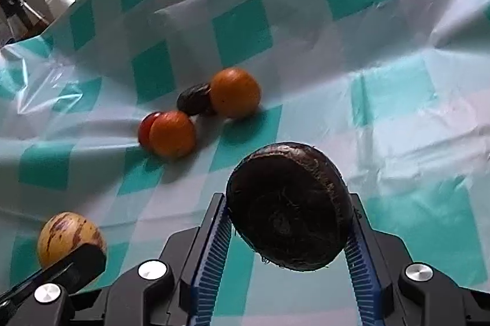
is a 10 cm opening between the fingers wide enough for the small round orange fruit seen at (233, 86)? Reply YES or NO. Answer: YES.
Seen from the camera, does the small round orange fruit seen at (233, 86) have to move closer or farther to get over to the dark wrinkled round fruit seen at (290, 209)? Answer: Closer.
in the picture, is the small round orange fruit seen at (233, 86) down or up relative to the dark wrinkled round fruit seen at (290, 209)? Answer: Up.
